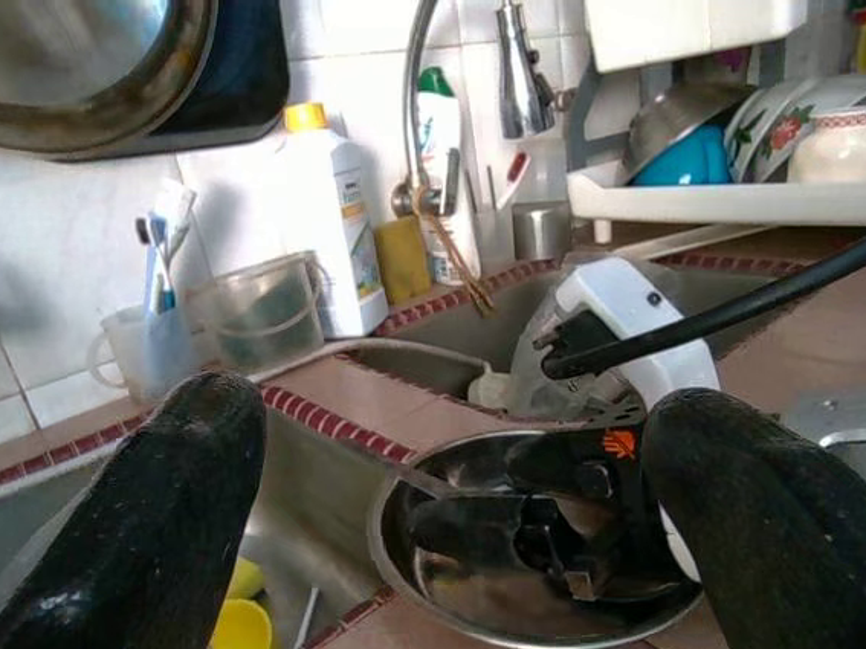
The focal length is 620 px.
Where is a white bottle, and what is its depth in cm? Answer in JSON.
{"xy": [323, 205], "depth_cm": 58.7}
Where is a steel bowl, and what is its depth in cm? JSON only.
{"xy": [689, 106], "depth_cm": 77.2}
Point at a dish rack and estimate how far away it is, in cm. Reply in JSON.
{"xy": [781, 197], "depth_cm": 62.0}
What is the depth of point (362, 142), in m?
0.71
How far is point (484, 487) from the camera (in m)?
0.33
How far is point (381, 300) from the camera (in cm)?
65.8
